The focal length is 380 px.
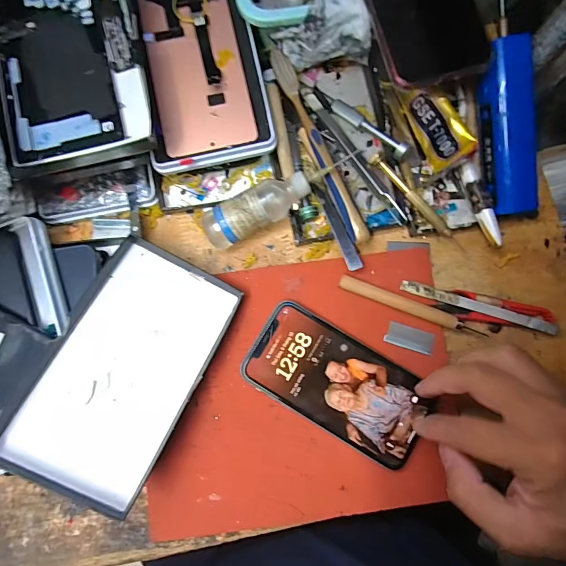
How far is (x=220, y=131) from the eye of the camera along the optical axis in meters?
0.30

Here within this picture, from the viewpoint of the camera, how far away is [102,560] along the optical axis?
0.988ft

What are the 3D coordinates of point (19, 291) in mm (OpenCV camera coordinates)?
(-208, 6, 304)

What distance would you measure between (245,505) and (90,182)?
294 millimetres

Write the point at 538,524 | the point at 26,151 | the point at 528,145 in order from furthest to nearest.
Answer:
the point at 528,145 → the point at 26,151 → the point at 538,524

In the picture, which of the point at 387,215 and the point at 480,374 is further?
the point at 387,215

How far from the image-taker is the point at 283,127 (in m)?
0.32

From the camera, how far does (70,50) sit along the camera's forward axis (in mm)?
279

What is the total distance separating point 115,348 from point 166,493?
121 mm

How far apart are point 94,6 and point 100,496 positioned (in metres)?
0.35

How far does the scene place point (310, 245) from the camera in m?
0.34

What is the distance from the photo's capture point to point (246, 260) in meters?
0.33

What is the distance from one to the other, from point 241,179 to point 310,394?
19.4 centimetres

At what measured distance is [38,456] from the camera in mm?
261

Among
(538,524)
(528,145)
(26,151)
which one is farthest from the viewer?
(528,145)

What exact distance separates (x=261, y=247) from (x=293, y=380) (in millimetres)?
117

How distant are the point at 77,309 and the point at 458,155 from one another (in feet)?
1.07

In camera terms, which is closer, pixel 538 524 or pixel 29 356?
pixel 538 524

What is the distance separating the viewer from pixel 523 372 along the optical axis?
242 mm

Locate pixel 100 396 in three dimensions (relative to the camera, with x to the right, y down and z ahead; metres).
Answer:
(-0.134, 0.083, 0.281)

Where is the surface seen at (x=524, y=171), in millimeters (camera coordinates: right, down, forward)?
(191, -89, 304)

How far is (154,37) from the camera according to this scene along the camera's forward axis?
1.009ft

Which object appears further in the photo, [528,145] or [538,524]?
[528,145]
